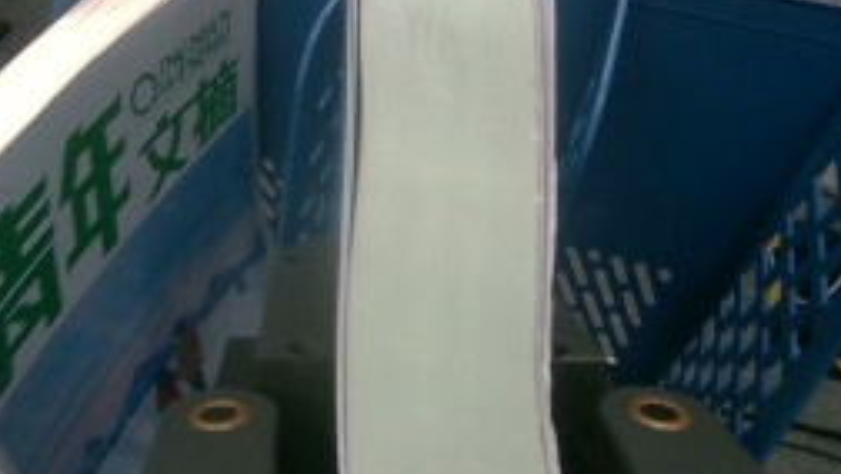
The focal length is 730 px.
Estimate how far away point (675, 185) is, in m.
0.292
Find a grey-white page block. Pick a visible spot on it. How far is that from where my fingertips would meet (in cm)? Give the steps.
Where the fingertips would meet: pixel (390, 289), depth ~ 11.2 cm
Grey-white page block: pixel (452, 262), depth ~ 7.7 cm
Ahead = object depth - fingertip depth = 7.7 - 11.2 = -3.5 cm
Right of the fingertips ~ 0.4 cm
Down from the fingertips ~ -0.5 cm
Distance = sqrt(ahead**2 + right**2 + down**2) = sqrt((-3.5)**2 + 0.4**2 + (-0.5)**2) = 3.6 cm
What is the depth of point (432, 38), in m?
0.082
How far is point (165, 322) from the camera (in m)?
0.321
